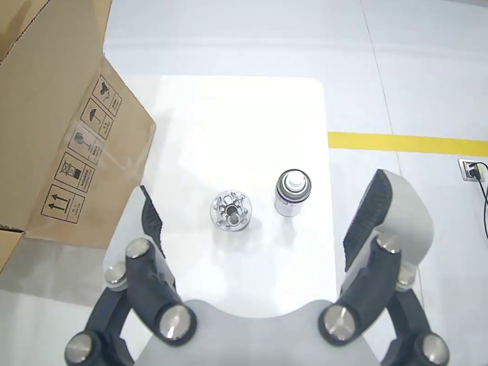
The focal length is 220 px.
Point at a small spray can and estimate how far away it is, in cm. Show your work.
Location: (291, 193)
Endpoints: (275, 192), (309, 193)
Size in pixels = √((309 - 275)² + (193 - 192)²) = 34 px
Physical size ≈ 4.3 cm
Depth = focal length × physical size / size in pixels = 220 × 4.3 / 34 = 27.8 cm
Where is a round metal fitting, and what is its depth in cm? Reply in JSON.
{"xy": [230, 211], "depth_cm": 30.2}
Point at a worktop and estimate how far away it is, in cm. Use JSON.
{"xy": [239, 118], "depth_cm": 42.7}
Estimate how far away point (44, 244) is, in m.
0.34
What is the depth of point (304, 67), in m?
1.36
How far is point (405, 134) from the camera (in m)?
1.17
